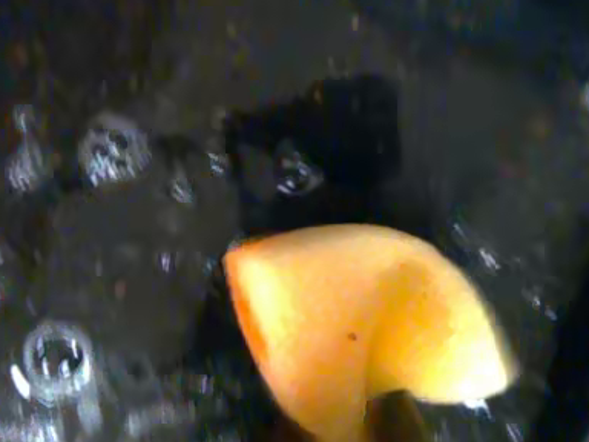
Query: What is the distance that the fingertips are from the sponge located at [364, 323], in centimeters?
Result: Roughly 1.9 centimeters.
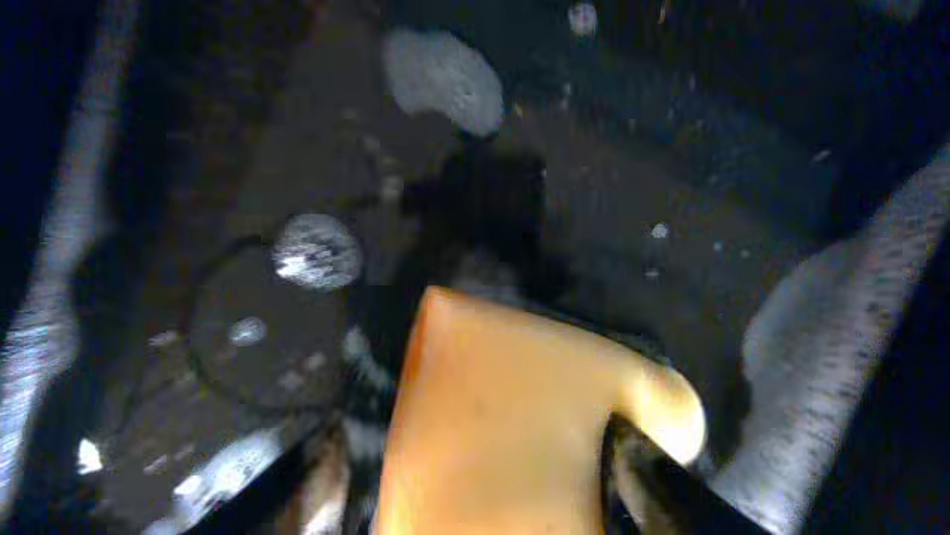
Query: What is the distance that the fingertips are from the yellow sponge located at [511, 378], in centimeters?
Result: Roughly 2.0 centimeters.
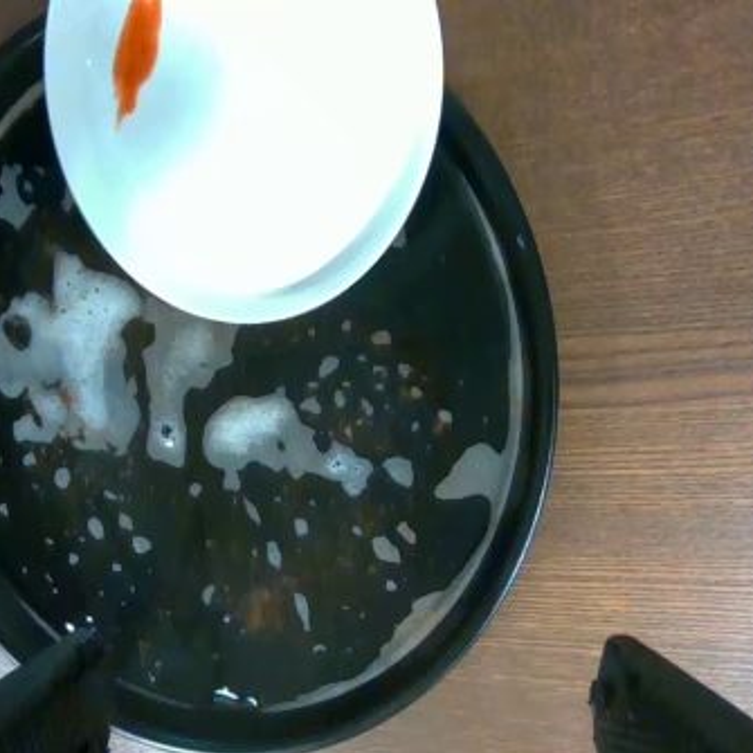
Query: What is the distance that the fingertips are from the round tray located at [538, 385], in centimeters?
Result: Roughly 20.5 centimeters.
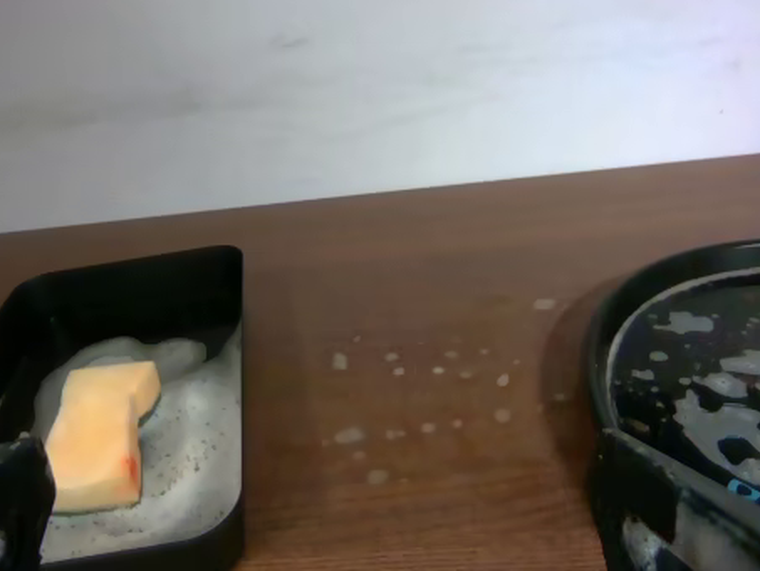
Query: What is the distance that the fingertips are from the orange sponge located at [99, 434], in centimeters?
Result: Roughly 23.7 centimeters.
